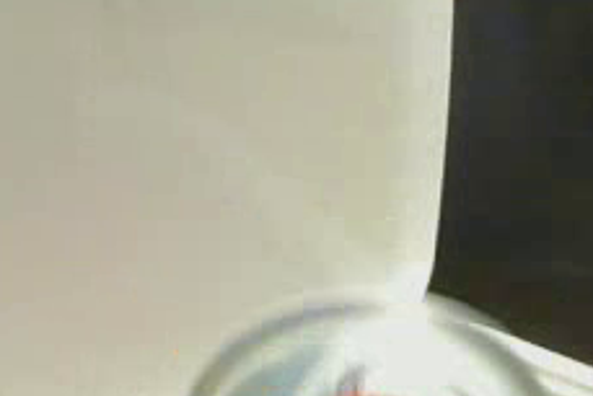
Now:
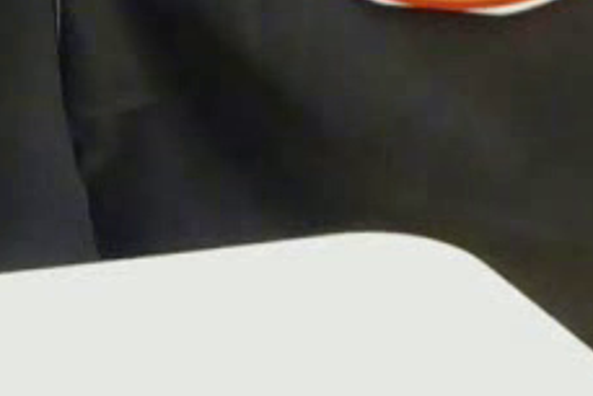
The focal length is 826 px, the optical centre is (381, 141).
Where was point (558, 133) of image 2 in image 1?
hidden
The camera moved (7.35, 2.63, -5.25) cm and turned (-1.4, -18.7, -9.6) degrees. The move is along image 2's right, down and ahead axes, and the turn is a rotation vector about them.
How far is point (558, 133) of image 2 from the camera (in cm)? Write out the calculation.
In image 1: hidden, so can't triangulate
Depth by eye ~ 51.7 cm
